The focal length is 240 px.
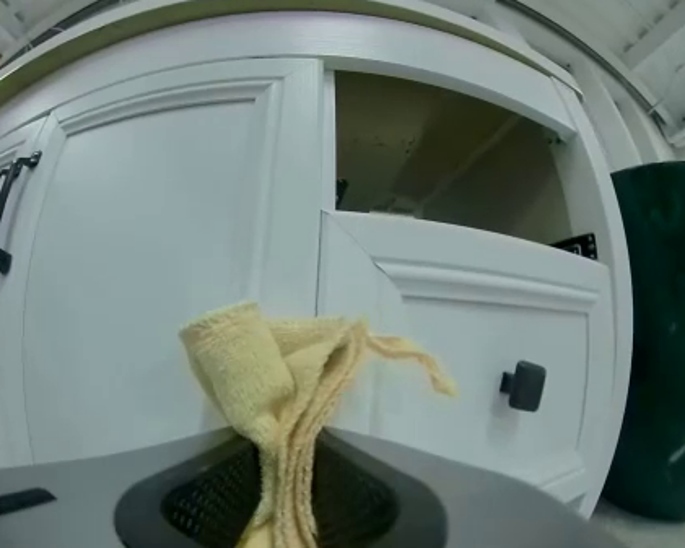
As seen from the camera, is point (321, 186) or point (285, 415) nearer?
point (285, 415)

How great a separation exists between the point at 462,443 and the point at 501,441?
3.8cm

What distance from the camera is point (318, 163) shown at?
15.8 cm

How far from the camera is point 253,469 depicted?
0.237ft

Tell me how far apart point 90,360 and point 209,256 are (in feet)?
0.382

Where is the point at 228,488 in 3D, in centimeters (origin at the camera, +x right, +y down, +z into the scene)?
(-3.5, 7.2, 5.7)

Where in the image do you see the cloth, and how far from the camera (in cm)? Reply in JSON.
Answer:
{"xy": [267, 384], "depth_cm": 8.2}

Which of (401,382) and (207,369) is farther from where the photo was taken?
(401,382)

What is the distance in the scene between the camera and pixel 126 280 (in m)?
0.123

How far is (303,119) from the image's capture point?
163 millimetres

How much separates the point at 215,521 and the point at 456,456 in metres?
0.157

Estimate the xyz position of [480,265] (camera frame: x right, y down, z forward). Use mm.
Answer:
(96, -7, 166)

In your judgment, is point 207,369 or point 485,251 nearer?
point 207,369

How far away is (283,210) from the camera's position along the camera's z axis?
0.148m

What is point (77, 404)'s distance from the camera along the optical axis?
96 millimetres

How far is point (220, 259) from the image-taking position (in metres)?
0.138

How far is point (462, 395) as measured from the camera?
148mm

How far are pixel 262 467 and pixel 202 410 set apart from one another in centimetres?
6.9
